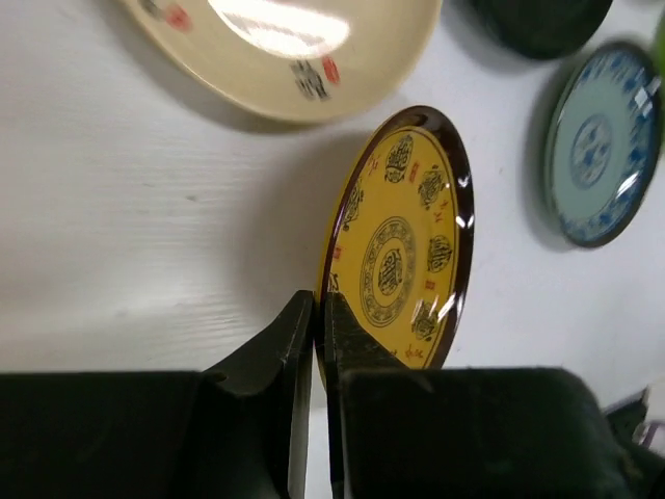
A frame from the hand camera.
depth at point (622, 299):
40 cm
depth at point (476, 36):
23 cm
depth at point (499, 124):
26 cm
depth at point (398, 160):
19 cm
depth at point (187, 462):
4 cm
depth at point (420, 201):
21 cm
